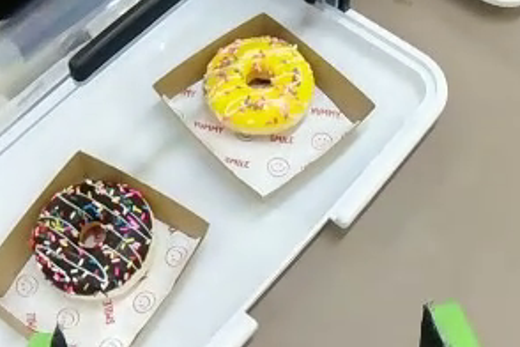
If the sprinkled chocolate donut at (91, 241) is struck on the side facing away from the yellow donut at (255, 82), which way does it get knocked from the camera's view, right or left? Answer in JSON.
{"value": "right"}
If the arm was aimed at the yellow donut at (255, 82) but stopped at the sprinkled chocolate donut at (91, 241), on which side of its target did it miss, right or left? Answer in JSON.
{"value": "left"}
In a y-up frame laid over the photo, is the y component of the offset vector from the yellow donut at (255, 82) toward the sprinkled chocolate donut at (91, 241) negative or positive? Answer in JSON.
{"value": "negative"}
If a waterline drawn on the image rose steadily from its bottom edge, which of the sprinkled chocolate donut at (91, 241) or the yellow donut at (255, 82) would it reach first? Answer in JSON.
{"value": "the sprinkled chocolate donut"}
